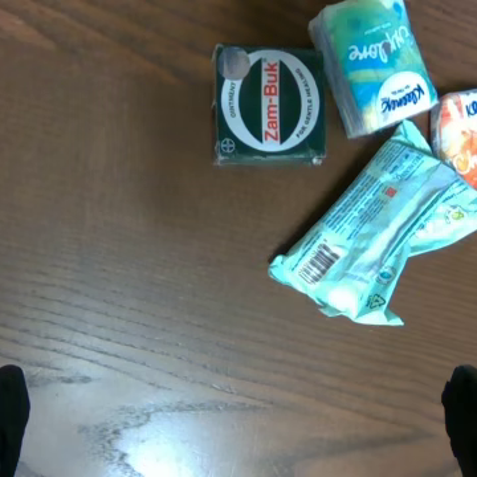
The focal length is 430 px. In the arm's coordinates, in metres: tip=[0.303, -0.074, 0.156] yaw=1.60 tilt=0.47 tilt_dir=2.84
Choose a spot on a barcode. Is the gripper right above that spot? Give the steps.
Barcode: pixel (326, 257)
Where the gripper would land: (187, 292)
Offset right in the image ≈ 0.077 m
Offset up in the image ≈ 0.023 m
Image right, in the arm's axes = (cos(yaw), sin(yaw)) = (cos(1.60), sin(1.60)) = (-0.029, 1.000)
Image up, in the arm's axes = (-sin(yaw), cos(yaw)) = (-1.000, -0.029)
Move = offset right × image right + offset up × image up = 0.077 × (-0.029, 1.000) + 0.023 × (-1.000, -0.029) = (-0.025, 0.076) m
Target = tip + move = (0.303, -0.074) + (-0.025, 0.076) = (0.278, 0.002) m
Length of the move = √((-0.025)² + 0.076²) = 0.080 m
Lined up (within 0.02 m)? 0.080 ≥ 0.02, so no
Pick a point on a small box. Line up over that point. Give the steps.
Small box: pixel (270, 78)
Where the gripper would land: (187, 292)
Offset right in the image ≈ 0.044 m
Offset up in the image ≈ 0.122 m
Image right, in the arm's axes = (cos(yaw), sin(yaw)) = (cos(1.60), sin(1.60)) = (-0.029, 1.000)
Image up, in the arm's axes = (-sin(yaw), cos(yaw)) = (-1.000, -0.029)
Move = offset right × image right + offset up × image up = 0.044 × (-0.029, 1.000) + 0.122 × (-1.000, -0.029) = (-0.123, 0.040) m
Target = tip + move = (0.303, -0.074) + (-0.123, 0.040) = (0.180, -0.034) m
Length of the move = √((-0.123)² + 0.040²) = 0.129 m
Lined up before the move (within 0.02 m)? 0.129 ≥ 0.02, so no
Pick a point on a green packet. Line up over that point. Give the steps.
Green packet: pixel (408, 210)
Where the gripper would land: (187, 292)
Offset right in the image ≈ 0.122 m
Offset up in the image ≈ 0.050 m
Image right, in the arm's axes = (cos(yaw), sin(yaw)) = (cos(1.60), sin(1.60)) = (-0.029, 1.000)
Image up, in the arm's axes = (-sin(yaw), cos(yaw)) = (-1.000, -0.029)
Move = offset right × image right + offset up × image up = 0.122 × (-0.029, 1.000) + 0.050 × (-1.000, -0.029) = (-0.054, 0.121) m
Target = tip + move = (0.303, -0.074) + (-0.054, 0.121) = (0.249, 0.047) m
Length of the move = √((-0.054)² + 0.121²) = 0.133 m
Lined up before the move (within 0.02 m)? 0.133 ≥ 0.02, so no
